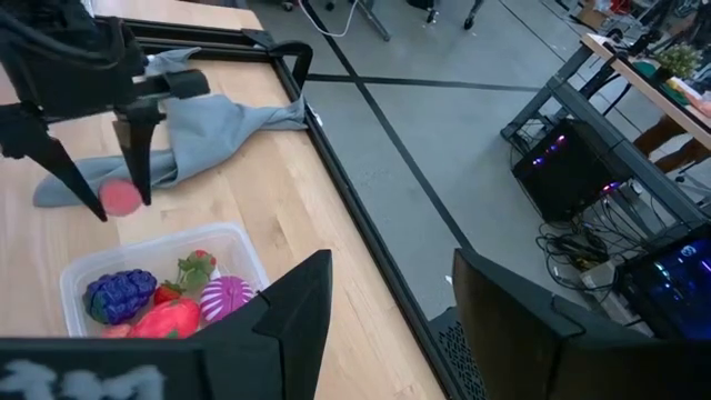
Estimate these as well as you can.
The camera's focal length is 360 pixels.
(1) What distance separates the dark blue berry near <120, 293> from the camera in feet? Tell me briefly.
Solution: The dark blue berry near <120, 293> sits 1.1 feet from the camera.
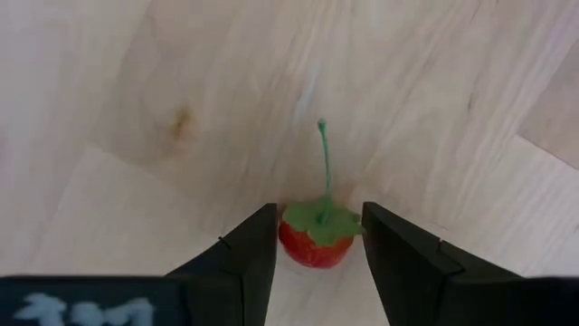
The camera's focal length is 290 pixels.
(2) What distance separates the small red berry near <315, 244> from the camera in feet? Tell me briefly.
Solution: The small red berry near <315, 244> sits 0.3 feet from the camera.
